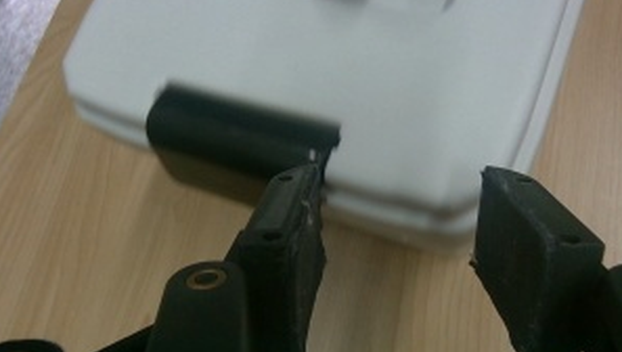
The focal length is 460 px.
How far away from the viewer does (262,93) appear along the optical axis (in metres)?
0.155

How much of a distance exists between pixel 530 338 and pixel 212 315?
54 millimetres

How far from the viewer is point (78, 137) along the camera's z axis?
0.380m

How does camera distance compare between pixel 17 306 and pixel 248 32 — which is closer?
pixel 248 32

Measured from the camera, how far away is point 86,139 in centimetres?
37.6

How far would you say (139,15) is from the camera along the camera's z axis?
7.21 inches

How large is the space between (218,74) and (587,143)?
0.696 ft

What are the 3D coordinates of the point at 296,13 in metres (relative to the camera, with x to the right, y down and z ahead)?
(-0.005, -0.057, 0.162)

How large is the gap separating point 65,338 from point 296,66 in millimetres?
276

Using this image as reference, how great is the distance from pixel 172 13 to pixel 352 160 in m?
0.095

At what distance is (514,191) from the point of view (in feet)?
0.286

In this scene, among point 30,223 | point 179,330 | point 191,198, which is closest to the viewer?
point 179,330

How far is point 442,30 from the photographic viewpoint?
0.143m

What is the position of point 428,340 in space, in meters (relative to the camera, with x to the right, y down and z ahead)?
(0.065, 0.091, 0.244)

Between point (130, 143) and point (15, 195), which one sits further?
point (15, 195)

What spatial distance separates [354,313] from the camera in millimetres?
263

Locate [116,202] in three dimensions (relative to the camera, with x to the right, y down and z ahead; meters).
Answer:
(-0.141, 0.020, 0.348)

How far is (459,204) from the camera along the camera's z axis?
126 millimetres

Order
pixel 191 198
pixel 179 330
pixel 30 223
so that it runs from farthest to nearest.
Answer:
pixel 30 223, pixel 191 198, pixel 179 330

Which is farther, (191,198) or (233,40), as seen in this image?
(191,198)

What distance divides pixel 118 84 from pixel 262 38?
0.057 meters

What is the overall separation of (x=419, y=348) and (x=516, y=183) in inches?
7.13

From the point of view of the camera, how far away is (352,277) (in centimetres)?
27.1
